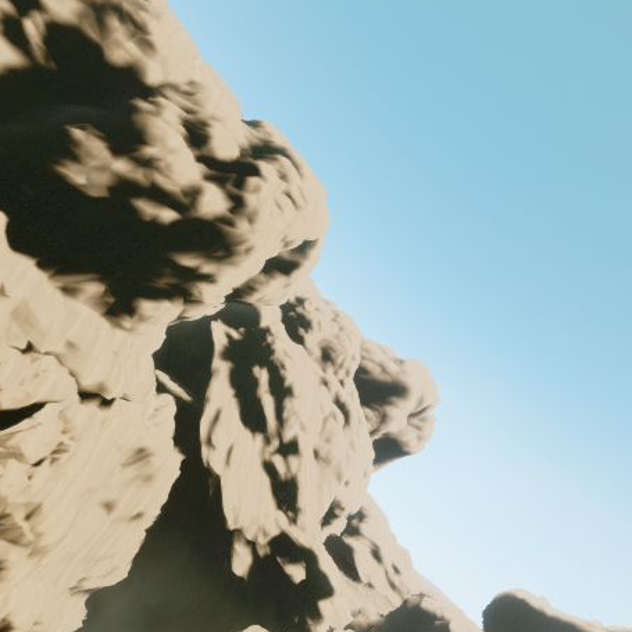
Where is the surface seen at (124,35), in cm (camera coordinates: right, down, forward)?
(-1150, -1675, 2819)

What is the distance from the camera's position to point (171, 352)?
156 feet

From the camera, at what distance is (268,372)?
4697cm

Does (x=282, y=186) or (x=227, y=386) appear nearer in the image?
(x=282, y=186)

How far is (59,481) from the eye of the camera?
20.4m

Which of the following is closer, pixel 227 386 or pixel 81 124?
pixel 81 124

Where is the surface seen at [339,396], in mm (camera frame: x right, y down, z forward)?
(2890, 9880, 53145)

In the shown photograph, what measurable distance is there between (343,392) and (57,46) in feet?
135

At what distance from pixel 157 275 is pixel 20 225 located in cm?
677

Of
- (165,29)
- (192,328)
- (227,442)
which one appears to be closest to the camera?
(165,29)

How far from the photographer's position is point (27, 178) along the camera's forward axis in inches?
854

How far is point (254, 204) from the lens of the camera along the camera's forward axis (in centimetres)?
2740

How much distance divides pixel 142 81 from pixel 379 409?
178 feet

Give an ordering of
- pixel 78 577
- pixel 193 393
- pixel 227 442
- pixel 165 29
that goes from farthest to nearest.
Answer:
pixel 193 393 > pixel 227 442 > pixel 165 29 > pixel 78 577

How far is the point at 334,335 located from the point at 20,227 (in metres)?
42.0

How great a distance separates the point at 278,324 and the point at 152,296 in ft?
94.1

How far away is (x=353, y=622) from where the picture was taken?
74.9m

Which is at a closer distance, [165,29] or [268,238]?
[268,238]

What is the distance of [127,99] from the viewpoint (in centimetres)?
2666

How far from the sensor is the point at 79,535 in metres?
25.9

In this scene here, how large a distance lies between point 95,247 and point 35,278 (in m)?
3.34

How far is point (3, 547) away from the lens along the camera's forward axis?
66.2ft

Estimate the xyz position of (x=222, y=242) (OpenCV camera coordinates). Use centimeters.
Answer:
(-536, -416, 2616)
